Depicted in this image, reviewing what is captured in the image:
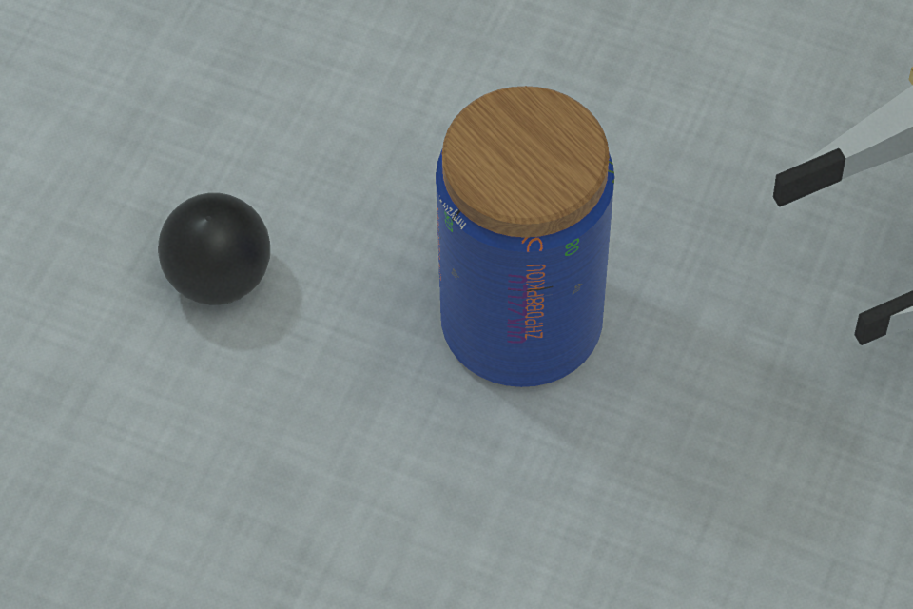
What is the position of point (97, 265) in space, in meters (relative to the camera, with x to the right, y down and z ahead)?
(-0.186, -0.020, 1.204)

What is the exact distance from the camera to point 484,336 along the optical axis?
1124 mm

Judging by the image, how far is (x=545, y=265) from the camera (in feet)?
3.480

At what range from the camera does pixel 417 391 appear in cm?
116.4

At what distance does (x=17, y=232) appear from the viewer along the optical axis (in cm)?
121.5

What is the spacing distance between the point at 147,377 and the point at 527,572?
0.218 m

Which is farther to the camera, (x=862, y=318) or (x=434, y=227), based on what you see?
(x=434, y=227)

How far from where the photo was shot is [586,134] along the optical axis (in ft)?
3.466

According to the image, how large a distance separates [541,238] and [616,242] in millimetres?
167

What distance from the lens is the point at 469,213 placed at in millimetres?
1045

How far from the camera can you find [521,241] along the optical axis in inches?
41.22

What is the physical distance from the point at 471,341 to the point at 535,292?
0.068 metres

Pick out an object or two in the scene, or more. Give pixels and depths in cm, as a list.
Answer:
- jar (523, 234): 104.2 cm

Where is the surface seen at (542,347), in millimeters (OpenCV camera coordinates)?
(42, 21, 1126)

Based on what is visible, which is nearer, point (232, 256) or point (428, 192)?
point (232, 256)

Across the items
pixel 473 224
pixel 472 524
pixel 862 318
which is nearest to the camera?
pixel 862 318

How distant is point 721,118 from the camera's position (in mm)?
1247

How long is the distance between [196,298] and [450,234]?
0.526 feet
